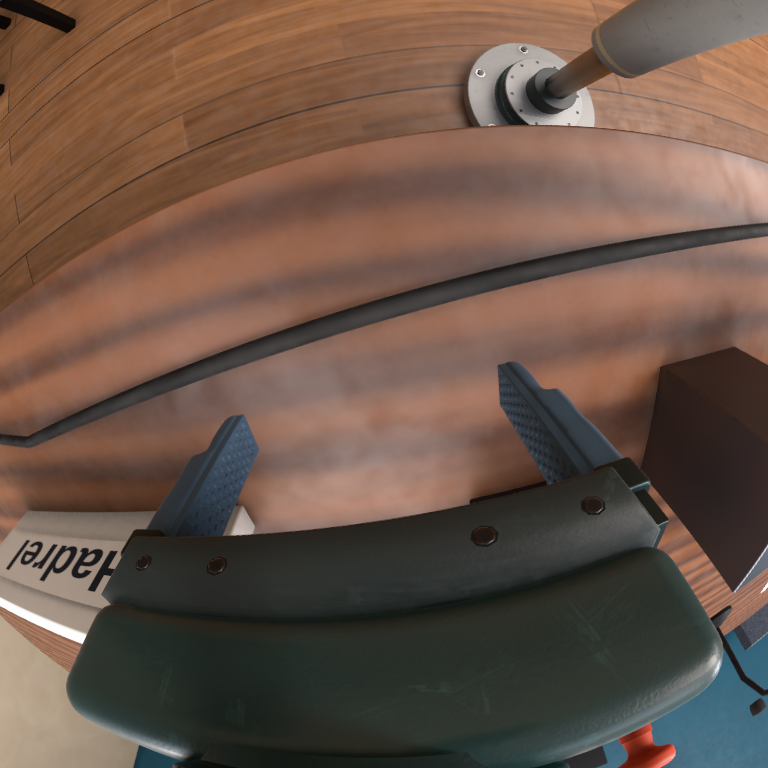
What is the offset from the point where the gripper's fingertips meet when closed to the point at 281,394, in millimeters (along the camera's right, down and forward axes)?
(-55, -5, 55)

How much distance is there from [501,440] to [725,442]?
15.1 centimetres

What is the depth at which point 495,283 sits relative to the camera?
175 millimetres

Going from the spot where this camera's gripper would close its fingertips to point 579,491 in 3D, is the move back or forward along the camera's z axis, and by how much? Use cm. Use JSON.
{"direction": "back", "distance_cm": 9.4}

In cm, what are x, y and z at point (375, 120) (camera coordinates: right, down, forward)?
(-2.2, -67.7, 75.1)

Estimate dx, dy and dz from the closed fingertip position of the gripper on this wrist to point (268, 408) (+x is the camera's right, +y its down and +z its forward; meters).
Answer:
(-0.065, 0.004, 0.059)

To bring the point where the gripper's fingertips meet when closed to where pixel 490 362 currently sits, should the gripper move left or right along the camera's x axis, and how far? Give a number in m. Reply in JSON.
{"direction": "right", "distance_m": 0.067}

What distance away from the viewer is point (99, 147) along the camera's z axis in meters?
0.697

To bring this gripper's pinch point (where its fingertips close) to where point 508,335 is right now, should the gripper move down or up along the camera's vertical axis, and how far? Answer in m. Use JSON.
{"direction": "up", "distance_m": 0.039}

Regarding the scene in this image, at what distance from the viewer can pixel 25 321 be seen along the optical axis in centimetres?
17.6

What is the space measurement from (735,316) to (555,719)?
1.073 ft

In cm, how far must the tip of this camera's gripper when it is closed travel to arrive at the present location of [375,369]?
5.4

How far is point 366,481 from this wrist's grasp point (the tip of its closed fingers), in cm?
10.1

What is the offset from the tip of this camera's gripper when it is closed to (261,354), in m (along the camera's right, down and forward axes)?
(-0.062, -0.027, 0.037)

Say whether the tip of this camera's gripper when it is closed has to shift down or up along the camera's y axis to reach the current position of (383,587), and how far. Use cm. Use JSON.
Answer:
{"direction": "down", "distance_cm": 2.1}

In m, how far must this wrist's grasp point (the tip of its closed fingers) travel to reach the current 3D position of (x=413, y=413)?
0.068

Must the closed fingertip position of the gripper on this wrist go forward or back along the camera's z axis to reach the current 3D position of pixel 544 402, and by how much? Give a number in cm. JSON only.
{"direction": "back", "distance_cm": 4.3}

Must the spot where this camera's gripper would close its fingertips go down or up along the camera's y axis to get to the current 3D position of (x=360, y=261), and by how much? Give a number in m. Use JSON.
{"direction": "up", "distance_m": 0.074}

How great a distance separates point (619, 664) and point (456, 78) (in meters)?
1.088

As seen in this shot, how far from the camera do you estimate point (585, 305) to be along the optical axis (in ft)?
0.617
